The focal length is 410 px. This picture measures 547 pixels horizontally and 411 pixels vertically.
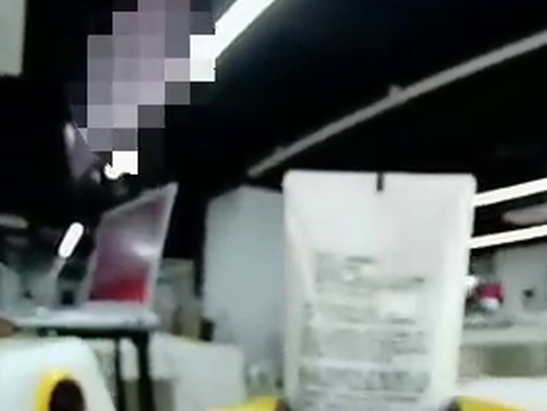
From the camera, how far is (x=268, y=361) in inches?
156.24

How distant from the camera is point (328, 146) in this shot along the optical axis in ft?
14.188

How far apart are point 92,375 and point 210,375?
1949mm

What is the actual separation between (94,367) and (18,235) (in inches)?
221.74

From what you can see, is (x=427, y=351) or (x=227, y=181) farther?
(x=227, y=181)

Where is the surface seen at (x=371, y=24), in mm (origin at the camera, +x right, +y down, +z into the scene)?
(618, -1260, 2596)

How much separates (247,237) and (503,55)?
3.077 metres

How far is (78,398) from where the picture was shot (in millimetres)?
140

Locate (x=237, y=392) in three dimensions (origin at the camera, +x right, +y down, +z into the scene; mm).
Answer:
(-220, 939, 1955)

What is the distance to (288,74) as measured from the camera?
3277 millimetres

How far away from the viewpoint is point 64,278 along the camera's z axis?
4508mm

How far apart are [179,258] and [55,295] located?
1.660 m

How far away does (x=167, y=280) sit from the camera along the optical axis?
15.372 ft

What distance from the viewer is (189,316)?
446.7 centimetres

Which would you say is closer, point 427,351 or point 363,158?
point 427,351

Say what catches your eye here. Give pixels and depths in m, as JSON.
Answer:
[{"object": "tube", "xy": [377, 322], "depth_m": 0.089}]

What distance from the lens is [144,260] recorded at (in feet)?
2.393

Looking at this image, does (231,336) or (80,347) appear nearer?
(80,347)
